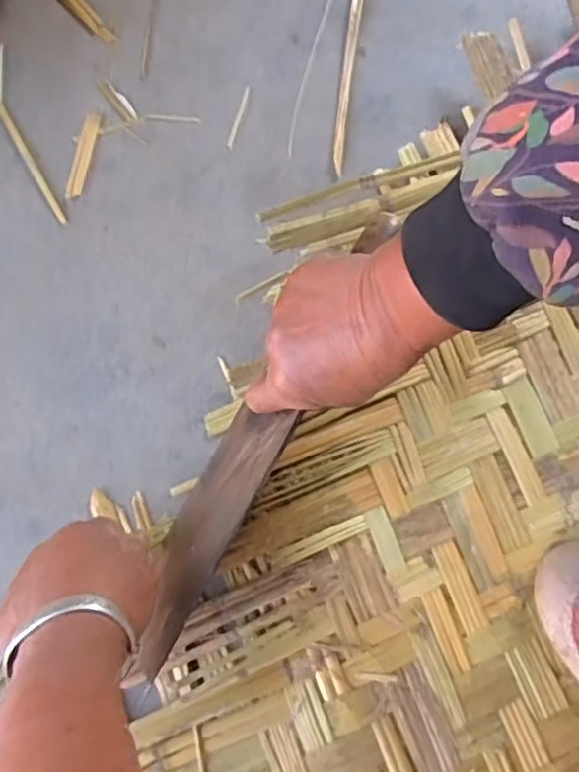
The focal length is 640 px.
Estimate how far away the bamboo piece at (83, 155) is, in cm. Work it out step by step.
Endpoints: (95, 112), (71, 199)
True size ≈ 7.3 cm
Size in the image = sqrt((95 - 71)^2 + (199 - 112)^2) = 90 px
Depth = focal length * true size / size in the image = 640 * 7.3 / 90 = 51.9 cm
